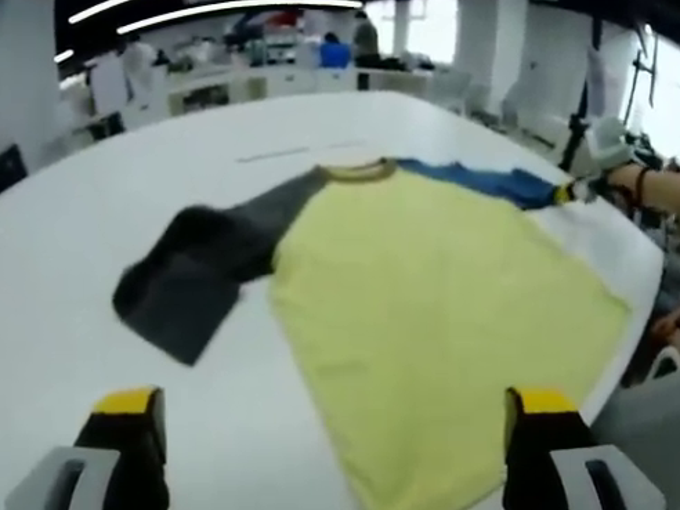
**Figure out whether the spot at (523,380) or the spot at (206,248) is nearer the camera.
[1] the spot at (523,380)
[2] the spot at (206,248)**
[1] the spot at (523,380)

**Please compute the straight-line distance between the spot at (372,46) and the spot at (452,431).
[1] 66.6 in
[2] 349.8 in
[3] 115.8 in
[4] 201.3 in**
[4] 201.3 in

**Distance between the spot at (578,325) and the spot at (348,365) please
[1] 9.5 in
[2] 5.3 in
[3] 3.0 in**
[1] 9.5 in

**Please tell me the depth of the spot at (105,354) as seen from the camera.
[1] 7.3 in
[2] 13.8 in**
[1] 7.3 in

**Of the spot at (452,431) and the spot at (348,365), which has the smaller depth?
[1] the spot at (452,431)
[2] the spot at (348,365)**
[1] the spot at (452,431)

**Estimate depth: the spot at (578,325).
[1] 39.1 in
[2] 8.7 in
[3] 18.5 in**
[2] 8.7 in

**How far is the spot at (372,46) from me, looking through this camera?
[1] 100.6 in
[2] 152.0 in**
[2] 152.0 in

